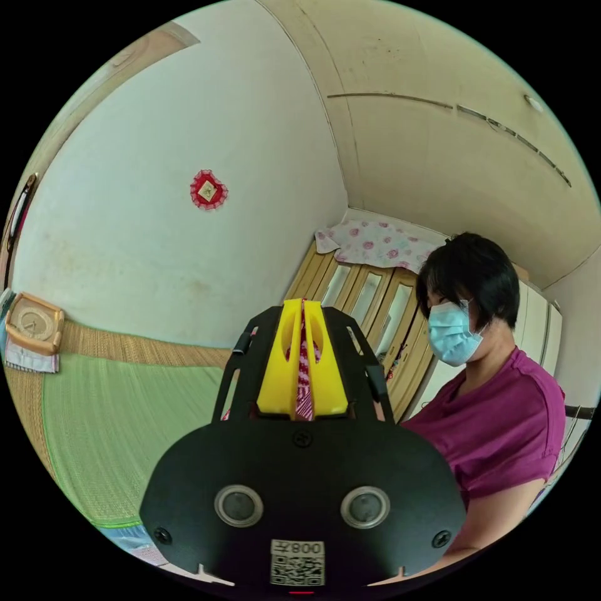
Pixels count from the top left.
Give me the range from the camera to the spot at [402, 279]. (in meters) Roughly 2.53 m from the viewpoint.
please estimate depth for the spot at [395, 377]
(in meters) 2.18 m from the camera.
Check which of the spot at [235, 267] and the spot at [163, 344] is farther from the camera. The spot at [235, 267] sits farther back.
1 m — is the spot at [384, 339] closer than that to the camera? no
If I'm looking through this camera, how far away is the spot at [413, 385] (meters)? I'd estimate 2.09 m.
Range to the spot at [185, 286] (meters)? Roughly 1.51 m from the viewpoint.
Let me check the distance from the spot at [163, 344] to the spot at [185, 286]. (in meters) approx 0.64 m
need distance the spot at [395, 377] to the spot at [235, 267]
(in meters) I get 2.59 m.
